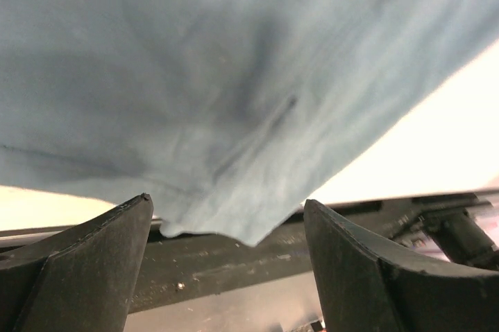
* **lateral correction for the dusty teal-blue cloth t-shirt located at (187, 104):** Left
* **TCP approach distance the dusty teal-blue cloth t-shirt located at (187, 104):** 0.04 m
